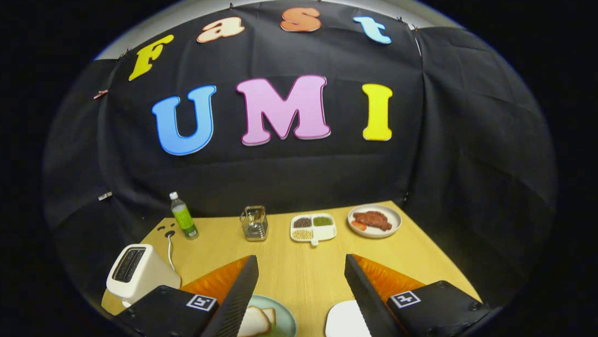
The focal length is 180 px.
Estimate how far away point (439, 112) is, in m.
0.665
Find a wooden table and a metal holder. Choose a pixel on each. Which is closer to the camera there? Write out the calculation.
Wooden table: pixel (298, 280), depth ≈ 41.4 cm
Metal holder: pixel (254, 223), depth ≈ 58.1 cm
Compare the depths: 41.4 < 58.1
Answer: wooden table
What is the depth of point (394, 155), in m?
0.796
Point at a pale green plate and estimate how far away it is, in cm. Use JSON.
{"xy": [288, 319], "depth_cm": 28.0}
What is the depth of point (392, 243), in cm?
50.3
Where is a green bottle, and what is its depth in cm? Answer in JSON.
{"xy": [183, 217], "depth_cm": 55.5}
